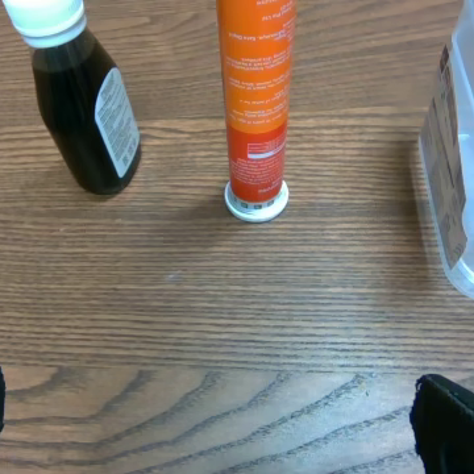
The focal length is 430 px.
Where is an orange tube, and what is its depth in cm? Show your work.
Position in the image: (254, 94)
Edge pixels: (225, 111), (289, 111)
Size in pixels = 289 − 225 = 64 px
Actual size ≈ 2.6 cm
Distance from the camera = focal length × actual size / size in pixels = 430 × 2.6 / 64 = 17.5 cm
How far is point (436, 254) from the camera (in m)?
0.209
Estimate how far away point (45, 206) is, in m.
0.250
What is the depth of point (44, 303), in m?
0.216
